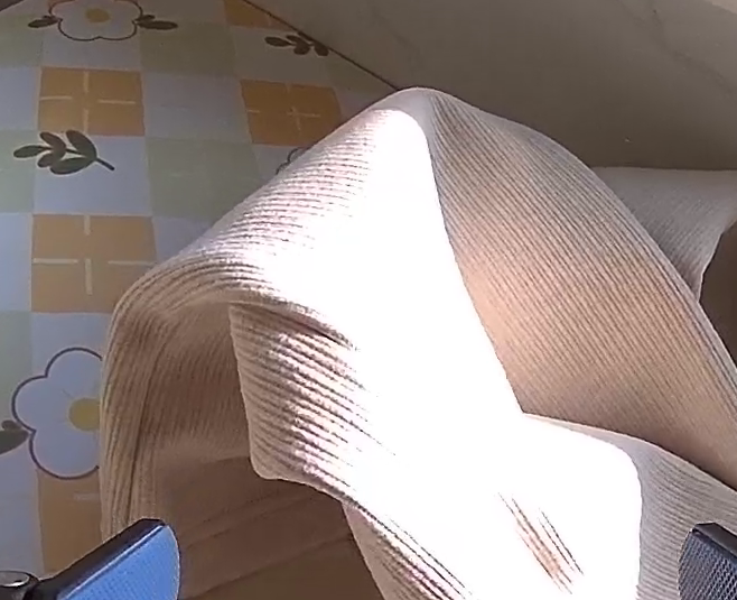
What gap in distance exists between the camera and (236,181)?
380 mm

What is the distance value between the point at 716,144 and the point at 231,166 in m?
0.230

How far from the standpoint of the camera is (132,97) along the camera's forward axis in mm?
396

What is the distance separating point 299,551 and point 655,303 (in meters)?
0.161

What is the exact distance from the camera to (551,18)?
0.381m

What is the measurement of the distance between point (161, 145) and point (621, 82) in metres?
0.220

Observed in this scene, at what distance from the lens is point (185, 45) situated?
0.436 meters

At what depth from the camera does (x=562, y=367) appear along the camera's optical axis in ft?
1.029

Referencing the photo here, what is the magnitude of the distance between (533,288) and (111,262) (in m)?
0.168

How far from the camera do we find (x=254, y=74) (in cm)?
43.6

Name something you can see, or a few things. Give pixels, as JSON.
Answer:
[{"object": "pants", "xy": [445, 347]}]

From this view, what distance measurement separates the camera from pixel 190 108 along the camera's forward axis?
1.325ft

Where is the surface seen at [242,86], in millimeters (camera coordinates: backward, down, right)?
(-425, -111, -67)

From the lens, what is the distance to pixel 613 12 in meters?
0.363

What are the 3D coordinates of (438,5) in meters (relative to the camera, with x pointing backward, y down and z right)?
(-0.409, -0.151, 0.034)
